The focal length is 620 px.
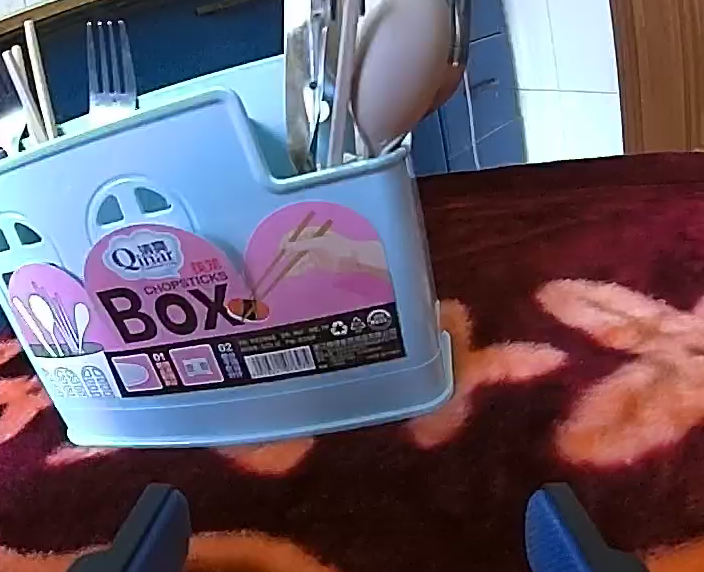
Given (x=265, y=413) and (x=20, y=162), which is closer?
(x=20, y=162)

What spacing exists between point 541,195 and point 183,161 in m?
0.28

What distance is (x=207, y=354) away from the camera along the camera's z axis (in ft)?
0.77

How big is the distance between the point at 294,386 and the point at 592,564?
16.7cm

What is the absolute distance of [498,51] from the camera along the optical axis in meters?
1.46

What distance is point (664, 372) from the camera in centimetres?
22.4

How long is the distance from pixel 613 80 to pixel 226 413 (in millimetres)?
1474

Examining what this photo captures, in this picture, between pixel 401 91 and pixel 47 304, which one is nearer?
pixel 401 91

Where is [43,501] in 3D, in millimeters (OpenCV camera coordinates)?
(-135, 91, 230)

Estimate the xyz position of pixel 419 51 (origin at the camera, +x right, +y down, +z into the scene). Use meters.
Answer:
(0.019, -0.067, 0.165)

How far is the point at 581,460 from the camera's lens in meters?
0.19

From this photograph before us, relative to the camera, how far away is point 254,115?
25.1cm

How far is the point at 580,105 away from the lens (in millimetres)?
1497

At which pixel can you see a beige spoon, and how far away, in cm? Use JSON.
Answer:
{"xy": [402, 57], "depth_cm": 16.6}

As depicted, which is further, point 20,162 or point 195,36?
point 195,36

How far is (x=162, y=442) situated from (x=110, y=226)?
103 millimetres

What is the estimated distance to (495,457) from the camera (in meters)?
0.21

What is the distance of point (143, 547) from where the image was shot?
0.09 m
